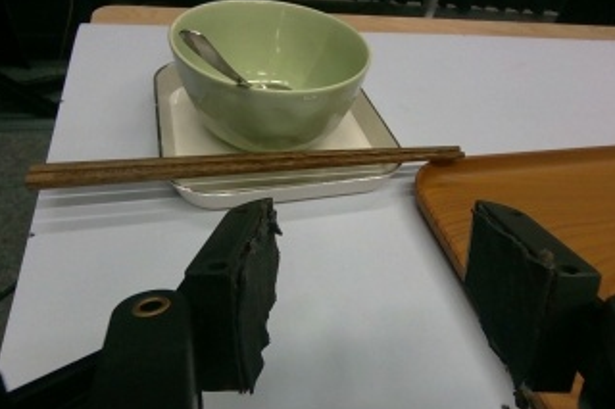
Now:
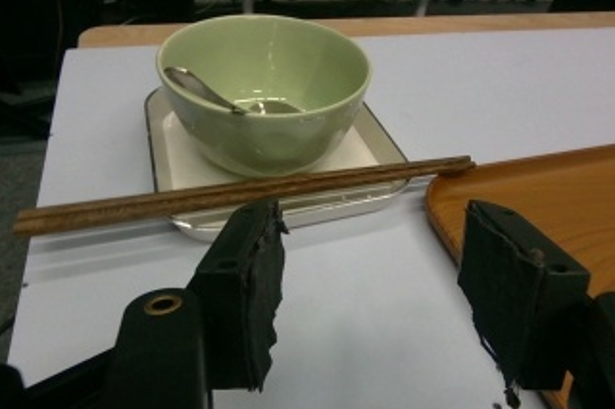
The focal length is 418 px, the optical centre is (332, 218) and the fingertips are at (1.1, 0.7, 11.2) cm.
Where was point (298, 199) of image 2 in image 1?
[294, 175]
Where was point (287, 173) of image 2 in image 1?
[285, 149]
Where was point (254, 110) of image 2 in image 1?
[259, 87]
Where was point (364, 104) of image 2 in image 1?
[362, 91]
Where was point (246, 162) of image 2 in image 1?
[247, 136]
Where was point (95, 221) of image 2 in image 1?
[102, 179]
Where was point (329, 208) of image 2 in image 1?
[323, 184]
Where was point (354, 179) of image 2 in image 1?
[348, 159]
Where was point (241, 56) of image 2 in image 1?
[248, 38]
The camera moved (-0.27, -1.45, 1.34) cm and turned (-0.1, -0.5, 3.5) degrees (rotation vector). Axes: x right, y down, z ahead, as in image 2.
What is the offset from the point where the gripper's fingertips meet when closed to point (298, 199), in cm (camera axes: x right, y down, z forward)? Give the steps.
In image 1: (294, 175)
Lens distortion: small
Without the rotation = (294, 175) rotated by (0.1, 0.5, -3.5) degrees = (295, 177)
Shift in y = 177 - 199 = -22 px
Pixels from centre = 177 - 218 = -41 px
Depth = (focal length * move down - pixels from centre * move ahead) / shift = (418 * (-1.45) - (-41) * 1.34) / (-22) = (-606.1 - (-54.94)) / (-22) = -551.16 / (-22) = 25.1 cm
Right of the camera = (x - centre x) * depth / focal length = (298 - 332) * 25.1 / 418 = -2.0 cm
Down from the camera = (y - centre y) * depth / focal length = (199 - 218) * 25.1 / 418 = -1.1 cm
Offset = (right, down, depth) - fingertips = (-2.0, -1.1, 25.1) - (1.1, 0.7, 11.2) = (-3.1, -1.8, 13.9) cm
Between the fingers? no
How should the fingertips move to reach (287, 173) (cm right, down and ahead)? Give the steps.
In image 1: (285, 149)
Lens distortion: small
Without the rotation = (285, 149) rotated by (0.1, 0.5, -3.5) degrees = (285, 151)
Shift in y = 151 - 173 = -22 px
Pixels from centre = 151 - 218 = -67 px
Depth = (focal length * move down - pixels from centre * move ahead) / shift = (418 * (-1.45) - (-67) * 1.34) / (-22) = (-606.1 - (-89.78)) / (-22) = -516.32 / (-22) = 23.5 cm
Right of the camera = (x - centre x) * depth / focal length = (287 - 332) * 23.5 / 418 = -2.5 cm
Down from the camera = (y - centre y) * depth / focal length = (173 - 218) * 23.5 / 418 = -2.5 cm
Offset = (right, down, depth) - fingertips = (-2.5, -2.5, 23.5) - (1.1, 0.7, 11.2) = (-3.6, -3.2, 12.3) cm
Between the fingers? no
